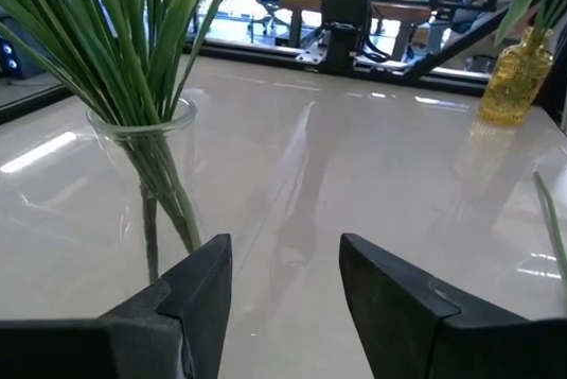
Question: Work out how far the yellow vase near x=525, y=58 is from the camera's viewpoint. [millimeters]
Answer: 534 millimeters.

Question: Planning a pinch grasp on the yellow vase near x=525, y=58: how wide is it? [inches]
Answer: 3.0 inches.

